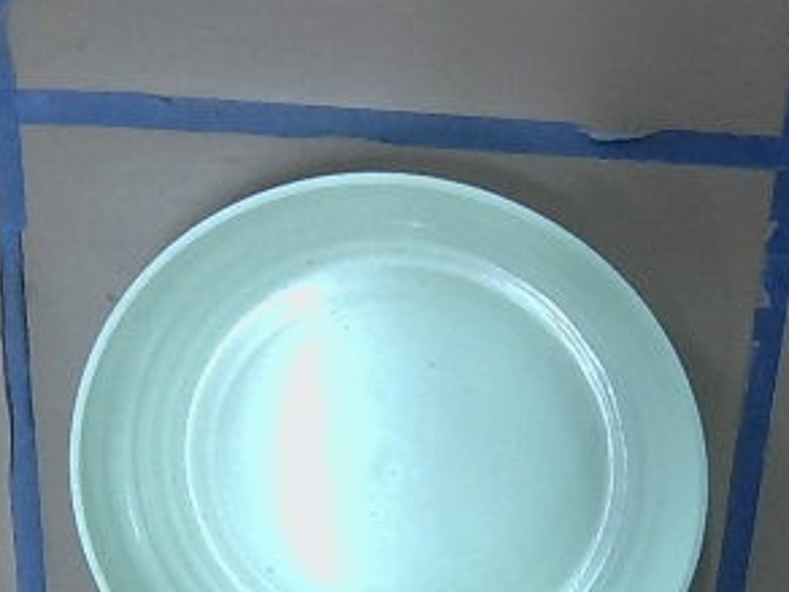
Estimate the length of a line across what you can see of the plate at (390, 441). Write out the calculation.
True size ≈ 19.7 cm
Edges: (71, 473), (706, 473)
Size in pixels = 706 − 71 = 635 px
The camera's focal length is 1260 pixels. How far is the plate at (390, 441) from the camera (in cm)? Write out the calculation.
Depth = focal length × true size ÷ size in pixels = 1260 × 19.7 ÷ 635 = 39.1 cm
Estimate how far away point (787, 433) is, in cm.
40.3
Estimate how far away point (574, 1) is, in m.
0.36
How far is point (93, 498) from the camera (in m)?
0.40
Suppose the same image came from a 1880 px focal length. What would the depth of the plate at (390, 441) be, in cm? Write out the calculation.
Depth = focal length × true size ÷ size in pixels = 1880 × 19.7 ÷ 635 = 58.3 cm
